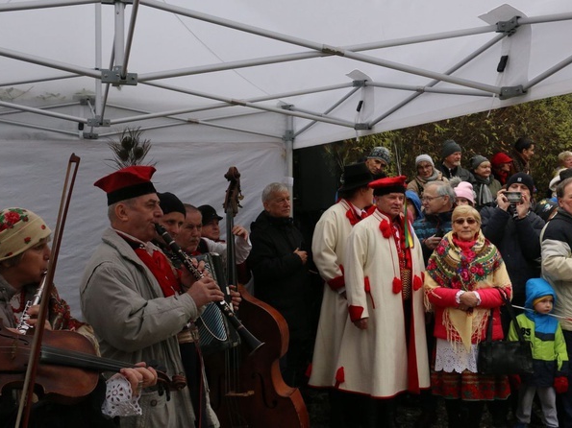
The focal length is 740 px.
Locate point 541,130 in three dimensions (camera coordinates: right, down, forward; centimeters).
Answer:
(467, -152, 1354)

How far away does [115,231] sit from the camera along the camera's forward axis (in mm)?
3321

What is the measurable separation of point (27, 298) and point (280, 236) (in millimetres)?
3114

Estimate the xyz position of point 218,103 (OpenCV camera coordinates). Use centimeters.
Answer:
(-55, -91, 609)

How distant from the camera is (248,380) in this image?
4.68 m

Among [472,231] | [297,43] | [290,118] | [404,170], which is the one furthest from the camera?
[404,170]

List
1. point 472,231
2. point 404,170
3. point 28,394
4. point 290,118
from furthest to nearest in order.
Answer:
point 404,170 > point 290,118 > point 472,231 > point 28,394

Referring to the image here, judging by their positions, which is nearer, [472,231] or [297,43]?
[297,43]

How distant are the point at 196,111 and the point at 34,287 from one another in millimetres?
3443

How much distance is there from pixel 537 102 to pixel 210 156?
30.2 feet

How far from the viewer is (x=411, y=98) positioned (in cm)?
572

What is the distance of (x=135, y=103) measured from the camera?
6134mm

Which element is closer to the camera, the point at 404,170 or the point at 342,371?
the point at 342,371

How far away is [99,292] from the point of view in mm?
3073

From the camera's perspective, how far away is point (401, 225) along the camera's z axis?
548 cm

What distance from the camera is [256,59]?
468cm

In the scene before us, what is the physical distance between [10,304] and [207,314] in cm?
148

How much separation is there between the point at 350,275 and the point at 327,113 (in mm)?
1963

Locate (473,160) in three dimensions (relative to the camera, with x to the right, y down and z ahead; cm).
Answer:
(179, -51, 709)

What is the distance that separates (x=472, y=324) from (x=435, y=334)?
263 mm

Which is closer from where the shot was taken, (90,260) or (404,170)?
(90,260)

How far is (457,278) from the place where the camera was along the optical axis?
512cm

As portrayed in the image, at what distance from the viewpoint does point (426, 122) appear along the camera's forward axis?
5.56 meters
